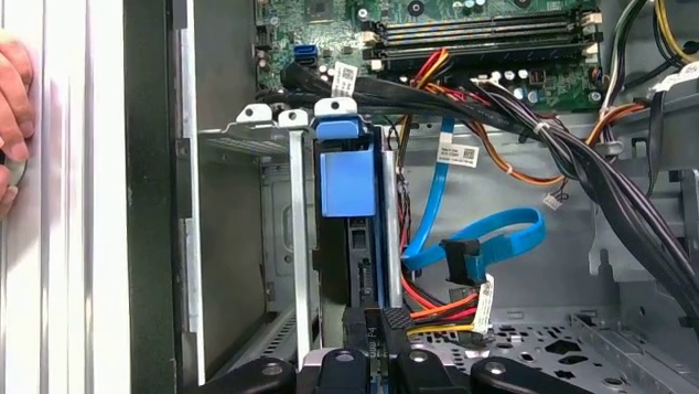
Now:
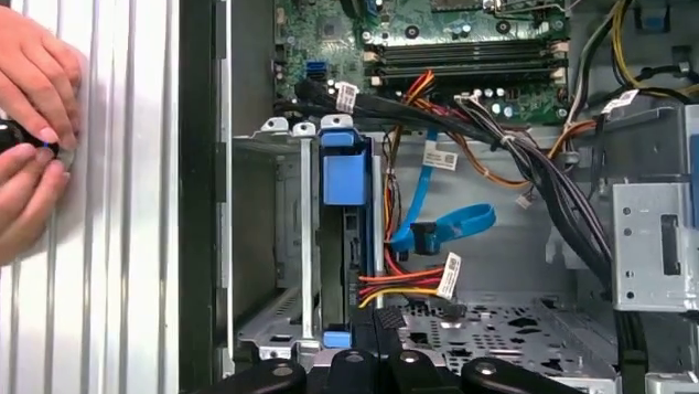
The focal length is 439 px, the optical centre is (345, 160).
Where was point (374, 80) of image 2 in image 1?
[374, 63]
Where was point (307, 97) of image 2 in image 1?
[295, 85]
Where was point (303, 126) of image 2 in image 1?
[292, 114]
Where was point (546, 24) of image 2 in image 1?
out of view
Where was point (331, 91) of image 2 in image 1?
[324, 77]
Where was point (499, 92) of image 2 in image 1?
[522, 74]
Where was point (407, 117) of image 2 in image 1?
[418, 104]
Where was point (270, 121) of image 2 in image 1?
[248, 109]
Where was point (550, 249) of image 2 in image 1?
[595, 259]
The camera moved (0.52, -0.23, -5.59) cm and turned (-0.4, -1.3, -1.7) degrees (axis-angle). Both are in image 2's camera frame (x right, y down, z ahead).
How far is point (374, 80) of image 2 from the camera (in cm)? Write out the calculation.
Match in image 1: (374, 63)
Lens distortion: small
Corrected for the turn = (374, 63) rotated by (0.4, 1.3, 1.7) degrees = (387, 61)
Shift in y = 61 - 80 = -19 px
Pixels from centre = 61 - 160 = -99 px
Depth = (focal length · move down - pixels from centre · move ahead) / shift = (439 · (-0.23) - (-99) · (-5.59)) / (-19) = (-100.97 - 553.41) / (-19) = -654.38 / (-19) = 34.4 cm
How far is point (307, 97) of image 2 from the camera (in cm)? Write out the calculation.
Match in image 1: (295, 85)
Lens distortion: small
Corrected for the turn = (295, 85) rotated by (0.4, 1.3, 1.7) degrees = (307, 81)
Shift in y = 81 - 97 = -16 px
Pixels from centre = 81 - 160 = -79 px
Depth = (focal length · move down - pixels from centre · move ahead) / shift = (439 · (-0.23) - (-79) · (-5.59)) / (-16) = (-100.97 - 441.61) / (-16) = -542.58 / (-16) = 33.9 cm
